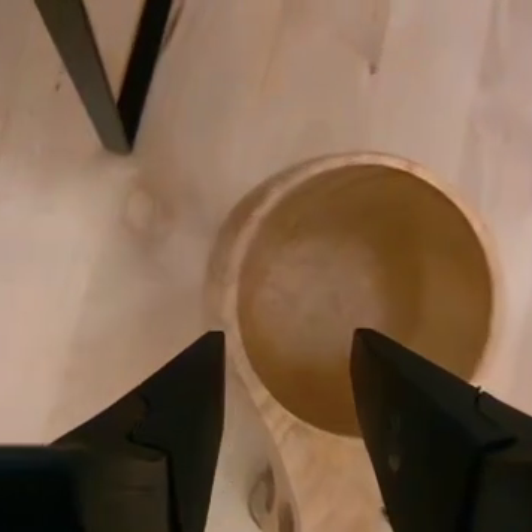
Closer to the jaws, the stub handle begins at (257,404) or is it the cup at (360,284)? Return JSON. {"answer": "stub handle begins"}
